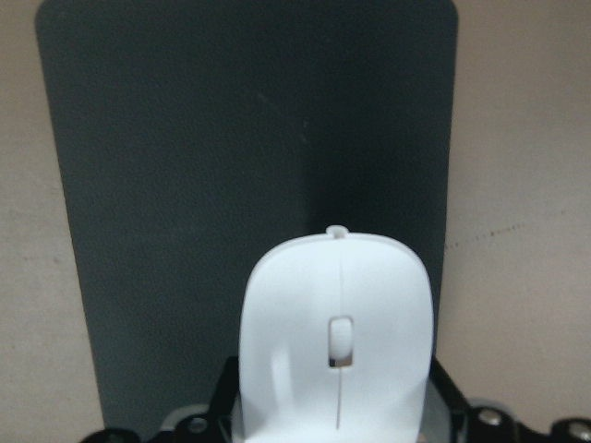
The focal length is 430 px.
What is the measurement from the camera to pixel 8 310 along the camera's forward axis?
0.19m

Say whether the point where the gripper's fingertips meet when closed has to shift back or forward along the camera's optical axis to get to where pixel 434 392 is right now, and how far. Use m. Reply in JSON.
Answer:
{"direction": "back", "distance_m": 0.027}

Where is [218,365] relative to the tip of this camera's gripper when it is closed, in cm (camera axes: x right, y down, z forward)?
(-5.0, 1.1, 4.5)

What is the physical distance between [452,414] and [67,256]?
0.16 metres

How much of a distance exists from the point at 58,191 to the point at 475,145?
180mm

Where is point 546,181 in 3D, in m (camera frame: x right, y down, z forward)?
(0.112, -0.017, 0.195)

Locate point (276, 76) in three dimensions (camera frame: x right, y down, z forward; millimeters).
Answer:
(-10, -58, 174)

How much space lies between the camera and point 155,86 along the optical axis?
0.17m

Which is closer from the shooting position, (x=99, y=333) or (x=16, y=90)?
(x=16, y=90)

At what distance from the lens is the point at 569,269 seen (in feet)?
0.68

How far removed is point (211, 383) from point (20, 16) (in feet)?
0.58

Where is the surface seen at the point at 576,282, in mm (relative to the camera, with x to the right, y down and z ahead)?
(136, 32, 210)

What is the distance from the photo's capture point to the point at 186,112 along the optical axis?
175 mm

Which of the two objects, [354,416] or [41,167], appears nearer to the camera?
[354,416]

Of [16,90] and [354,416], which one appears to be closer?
[354,416]

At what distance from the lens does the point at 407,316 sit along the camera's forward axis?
12.2 cm

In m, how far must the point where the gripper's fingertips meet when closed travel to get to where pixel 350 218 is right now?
0.07

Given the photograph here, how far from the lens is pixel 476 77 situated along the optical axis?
181mm

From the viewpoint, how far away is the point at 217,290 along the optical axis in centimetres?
19.5

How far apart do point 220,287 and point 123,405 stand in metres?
0.08

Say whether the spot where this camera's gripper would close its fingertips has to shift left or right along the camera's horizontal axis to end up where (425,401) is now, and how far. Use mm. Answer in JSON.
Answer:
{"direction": "right", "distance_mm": 31}

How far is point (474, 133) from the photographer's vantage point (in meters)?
0.19

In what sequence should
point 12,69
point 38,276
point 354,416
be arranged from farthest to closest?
point 38,276
point 12,69
point 354,416

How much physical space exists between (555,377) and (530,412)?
0.02 m

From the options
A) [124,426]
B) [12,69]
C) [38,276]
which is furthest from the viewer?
[124,426]

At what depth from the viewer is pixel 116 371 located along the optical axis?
0.661ft

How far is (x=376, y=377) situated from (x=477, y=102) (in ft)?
0.41
